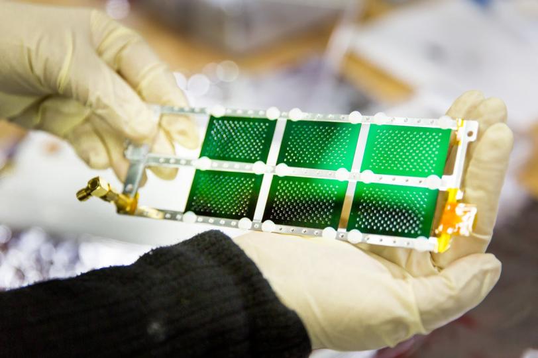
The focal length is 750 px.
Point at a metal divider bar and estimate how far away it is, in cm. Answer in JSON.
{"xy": [354, 170], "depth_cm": 46.7}
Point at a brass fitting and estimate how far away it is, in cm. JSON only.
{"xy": [108, 195], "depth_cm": 48.5}
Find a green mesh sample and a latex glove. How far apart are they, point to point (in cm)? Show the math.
Green mesh sample: pixel (393, 210), depth ≈ 45.7 cm
Latex glove: pixel (393, 274), depth ≈ 46.8 cm
Offset across the image ≈ 4.1 cm
Depth offset = 46.8 − 45.7 = 1.1 cm
Distance = √(offset across the image² + depth offset²) = √(4.1² + 1.1²) = 4.2 cm
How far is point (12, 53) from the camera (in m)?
0.543
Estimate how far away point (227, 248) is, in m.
0.468
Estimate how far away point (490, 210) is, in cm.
45.5
